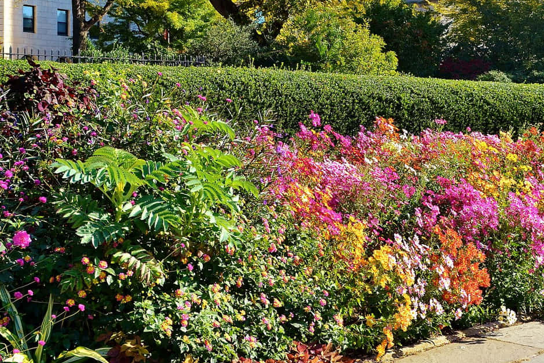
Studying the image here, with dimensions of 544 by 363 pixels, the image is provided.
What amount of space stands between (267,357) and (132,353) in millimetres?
707

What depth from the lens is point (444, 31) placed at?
2481 centimetres

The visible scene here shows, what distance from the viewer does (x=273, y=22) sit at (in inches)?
670

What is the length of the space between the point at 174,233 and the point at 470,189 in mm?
2688

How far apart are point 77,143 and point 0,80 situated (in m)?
2.41

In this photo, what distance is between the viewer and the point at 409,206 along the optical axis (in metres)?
5.58

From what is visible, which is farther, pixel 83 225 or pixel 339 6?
pixel 339 6

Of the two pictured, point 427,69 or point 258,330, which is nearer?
point 258,330

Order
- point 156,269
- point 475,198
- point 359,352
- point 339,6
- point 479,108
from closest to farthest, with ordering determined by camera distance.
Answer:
point 156,269 < point 359,352 < point 475,198 < point 479,108 < point 339,6

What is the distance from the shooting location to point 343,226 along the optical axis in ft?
15.9

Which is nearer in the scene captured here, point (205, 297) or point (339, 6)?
point (205, 297)

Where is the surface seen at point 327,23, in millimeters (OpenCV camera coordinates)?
(1121, -3213, 15405)

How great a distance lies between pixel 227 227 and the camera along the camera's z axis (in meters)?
3.92

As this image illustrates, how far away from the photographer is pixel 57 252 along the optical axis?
13.0 ft

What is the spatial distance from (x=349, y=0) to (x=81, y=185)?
20.9 metres

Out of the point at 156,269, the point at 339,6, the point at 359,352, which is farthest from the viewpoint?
the point at 339,6

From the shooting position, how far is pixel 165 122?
15.0ft

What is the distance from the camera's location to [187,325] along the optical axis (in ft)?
12.4

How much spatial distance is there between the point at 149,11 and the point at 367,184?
95.1 feet

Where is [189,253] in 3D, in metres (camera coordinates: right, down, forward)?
(-0.42, 0.36, 4.04)

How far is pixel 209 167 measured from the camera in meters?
4.27

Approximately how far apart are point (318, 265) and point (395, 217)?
107cm

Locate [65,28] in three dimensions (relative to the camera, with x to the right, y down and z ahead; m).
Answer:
(-10.40, -7.72, 39.04)
